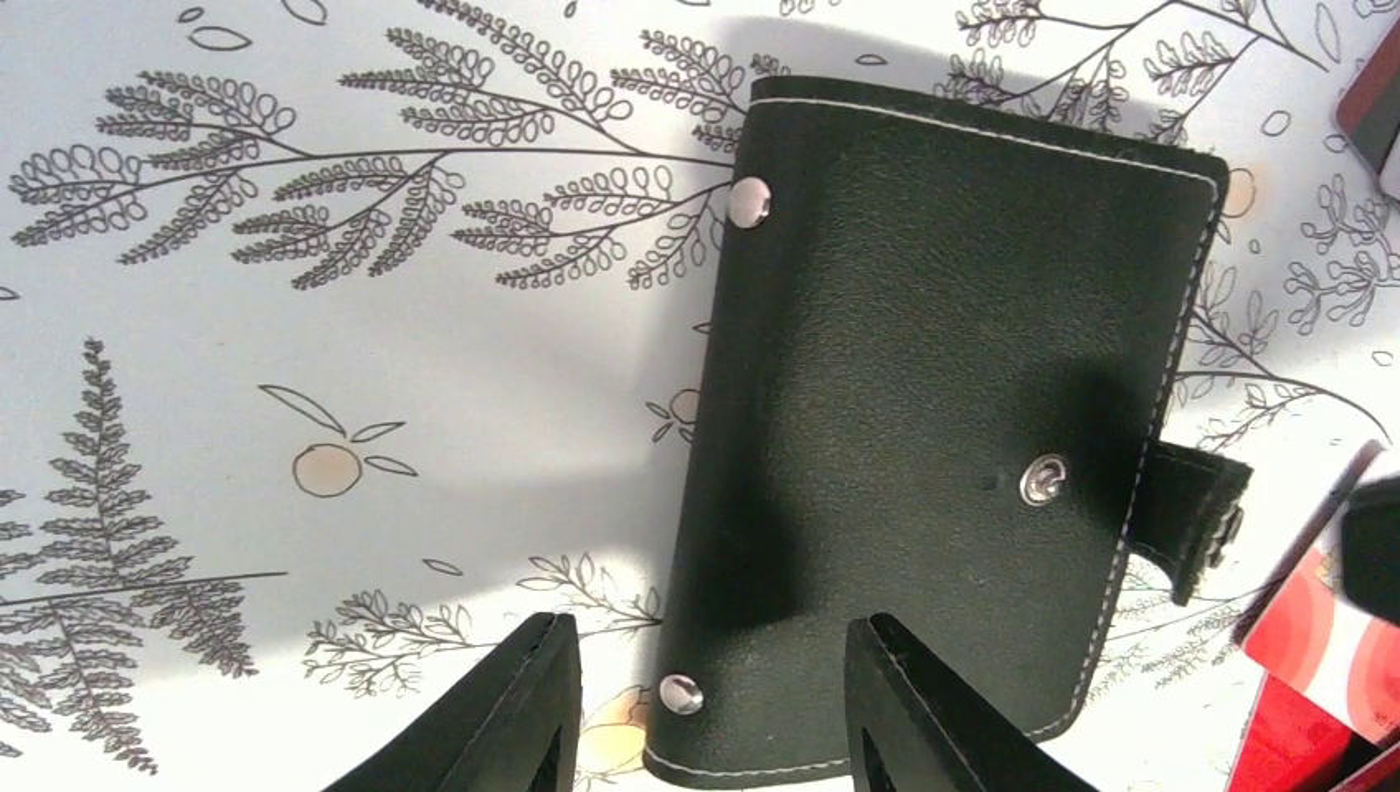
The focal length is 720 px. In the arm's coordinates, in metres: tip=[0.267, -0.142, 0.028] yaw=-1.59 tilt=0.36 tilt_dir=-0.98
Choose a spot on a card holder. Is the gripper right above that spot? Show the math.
Card holder: at (969, 243)
Where the gripper would land: (699, 619)
Error right in the image ≈ 0.038 m
Error up in the image ≈ 0.053 m
Image right, in the arm's axes = (cos(yaw), sin(yaw)) = (cos(-1.59), sin(-1.59)) = (-0.019, -1.000)
Image up, in the arm's axes = (-sin(yaw), cos(yaw)) = (1.000, -0.019)
Move = error right · image right + error up · image up = 0.038 · (-0.019, -1.000) + 0.053 · (1.000, -0.019) = (0.052, -0.039) m
Goal = tip + move = (0.267, -0.142) + (0.052, -0.039) = (0.319, -0.181) m
Length of the move = √(0.052² + (-0.039)²) = 0.065 m
Lined up (within 0.02 m)? 0.065 ≥ 0.02, so no
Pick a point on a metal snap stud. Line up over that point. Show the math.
Metal snap stud: at (1047, 474)
Where the gripper would land: (699, 619)
Error right in the image ≈ 0.057 m
Error up in the image ≈ 0.016 m
Image right, in the arm's axes = (cos(yaw), sin(yaw)) = (cos(-1.59), sin(-1.59)) = (-0.019, -1.000)
Image up, in the arm's axes = (-sin(yaw), cos(yaw)) = (1.000, -0.019)
Move = error right · image right + error up · image up = 0.057 · (-0.019, -1.000) + 0.016 · (1.000, -0.019) = (0.015, -0.057) m
Goal = tip + move = (0.267, -0.142) + (0.015, -0.057) = (0.282, -0.199) m
Length of the move = √(0.015² + (-0.057)²) = 0.059 m
Already lined up (within 0.02 m)? 0.059 ≥ 0.02, so no
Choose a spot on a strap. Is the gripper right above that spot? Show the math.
Strap: at (1187, 515)
Where the gripper would land: (699, 619)
Error right in the image ≈ 0.078 m
Error up in the image ≈ 0.009 m
Image right, in the arm's axes = (cos(yaw), sin(yaw)) = (cos(-1.59), sin(-1.59)) = (-0.019, -1.000)
Image up, in the arm's axes = (-sin(yaw), cos(yaw)) = (1.000, -0.019)
Move = error right · image right + error up · image up = 0.078 · (-0.019, -1.000) + 0.009 · (1.000, -0.019) = (0.008, -0.078) m
Goal = tip + move = (0.267, -0.142) + (0.008, -0.078) = (0.275, -0.220) m
Length of the move = √(0.008² + (-0.078)²) = 0.078 m
Lined up (within 0.02 m)? 0.078 ≥ 0.02, so no
